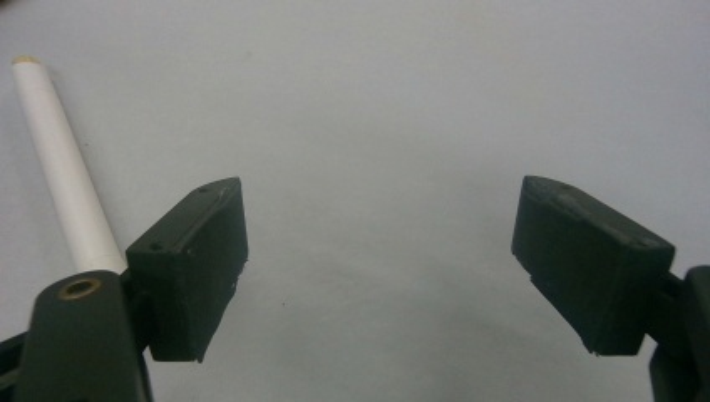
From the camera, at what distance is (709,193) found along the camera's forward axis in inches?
5.62

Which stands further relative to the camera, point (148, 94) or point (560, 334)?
point (148, 94)

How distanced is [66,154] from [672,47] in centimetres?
28.4

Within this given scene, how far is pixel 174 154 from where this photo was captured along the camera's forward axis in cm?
14.7

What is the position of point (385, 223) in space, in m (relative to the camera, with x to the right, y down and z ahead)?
(0.012, 0.008, 0.134)

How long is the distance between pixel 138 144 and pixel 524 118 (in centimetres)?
16.7

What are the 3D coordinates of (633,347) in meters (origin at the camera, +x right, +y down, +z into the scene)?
(0.054, 0.028, 0.069)

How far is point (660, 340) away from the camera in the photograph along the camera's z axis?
65 millimetres

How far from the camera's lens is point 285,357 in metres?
0.109

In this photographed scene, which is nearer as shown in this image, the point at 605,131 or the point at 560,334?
the point at 560,334

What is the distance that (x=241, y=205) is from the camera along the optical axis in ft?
0.302

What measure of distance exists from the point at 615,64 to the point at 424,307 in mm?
162

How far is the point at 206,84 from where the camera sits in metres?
0.169

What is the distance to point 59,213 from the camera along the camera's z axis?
122 mm

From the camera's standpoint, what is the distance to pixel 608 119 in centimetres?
16.2

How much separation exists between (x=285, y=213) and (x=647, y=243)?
10.5cm

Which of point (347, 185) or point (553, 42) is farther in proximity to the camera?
point (553, 42)
